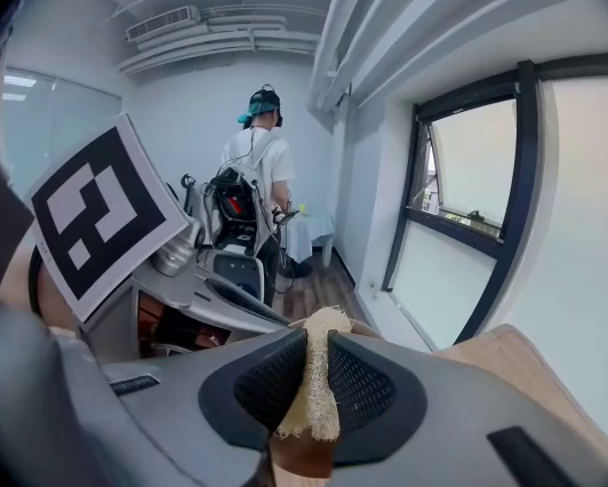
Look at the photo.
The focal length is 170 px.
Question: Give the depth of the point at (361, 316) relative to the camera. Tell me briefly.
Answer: 1.35 metres or so.

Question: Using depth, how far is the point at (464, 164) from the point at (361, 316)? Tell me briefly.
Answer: About 1.42 metres apart.

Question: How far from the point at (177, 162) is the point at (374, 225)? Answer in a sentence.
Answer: It comes to 2.56 metres.

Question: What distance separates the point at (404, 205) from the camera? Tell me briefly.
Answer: Somewhere near 1.26 metres.

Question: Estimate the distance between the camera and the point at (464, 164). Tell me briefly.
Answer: Looks like 0.83 metres.

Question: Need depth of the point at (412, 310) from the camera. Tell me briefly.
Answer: Looks like 1.20 metres.

